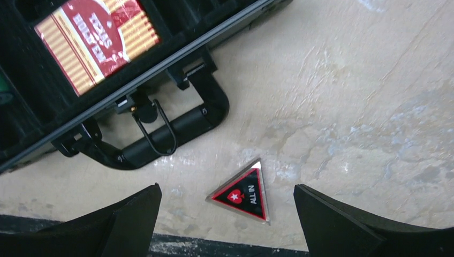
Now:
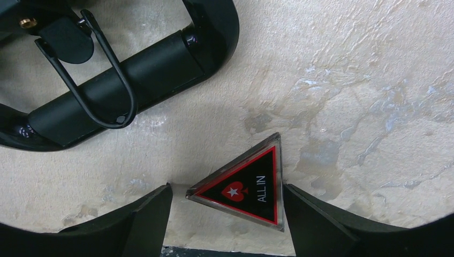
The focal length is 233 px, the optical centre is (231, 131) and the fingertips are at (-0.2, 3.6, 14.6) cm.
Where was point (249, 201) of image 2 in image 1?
[245, 203]
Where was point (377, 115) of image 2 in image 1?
[321, 146]
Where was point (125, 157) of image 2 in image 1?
[168, 174]
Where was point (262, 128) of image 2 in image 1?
[249, 155]
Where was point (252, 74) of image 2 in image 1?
[241, 124]
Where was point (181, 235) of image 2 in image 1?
[202, 229]
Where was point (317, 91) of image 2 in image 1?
[280, 132]
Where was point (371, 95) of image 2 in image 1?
[315, 133]
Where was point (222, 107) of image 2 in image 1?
[225, 143]
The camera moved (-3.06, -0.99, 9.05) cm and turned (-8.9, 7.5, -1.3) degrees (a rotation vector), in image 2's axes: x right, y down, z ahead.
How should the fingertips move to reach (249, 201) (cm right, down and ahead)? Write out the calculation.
In image 1: (245, 203)
Lens distortion: small
Without the rotation = (245, 203) rotated by (8.9, -7.5, 1.3) degrees = (213, 165)
Shift in x = 213 - 249 = -36 px
Pixels from centre = 213 - 231 = -18 px
Depth = (focal length * move right - pixels from centre * move ahead) / shift = (233 * (-3.06) - (-18) * 9.05) / (-36) = (-712.98 - (-162.9)) / (-36) = -550.08 / (-36) = 15.3 cm
Right of the camera = (x - centre x) * depth / focal length = (249 - 231) * 15.3 / 233 = 1.2 cm
Down from the camera = (y - centre y) * depth / focal length = (201 - 131) * 15.3 / 233 = 4.6 cm
From the fingertips = (right, down, depth) - fingertips = (1.2, 4.6, 15.3) - (-0.2, 3.6, 14.6) = (1.4, 1.0, 0.7) cm
Between the fingers? maybe
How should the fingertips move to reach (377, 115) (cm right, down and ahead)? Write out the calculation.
In image 1: (321, 146)
Lens distortion: small
Without the rotation = (321, 146) rotated by (8.9, -7.5, 1.3) degrees = (288, 111)
Shift in x = 288 - 377 = -89 px
Pixels from centre = 288 - 231 = 57 px
Depth = (focal length * move right - pixels from centre * move ahead) / shift = (233 * (-3.06) - 57 * 9.05) / (-89) = (-712.98 - 515.85) / (-89) = -1228.83 / (-89) = 13.8 cm
Right of the camera = (x - centre x) * depth / focal length = (377 - 231) * 13.8 / 233 = 8.6 cm
Down from the camera = (y - centre y) * depth / focal length = (115 - 131) * 13.8 / 233 = -0.9 cm
From the fingertips = (right, down, depth) - fingertips = (8.6, -0.9, 13.8) - (-0.2, 3.6, 14.6) = (8.8, -4.5, -0.8) cm
Between the fingers? no
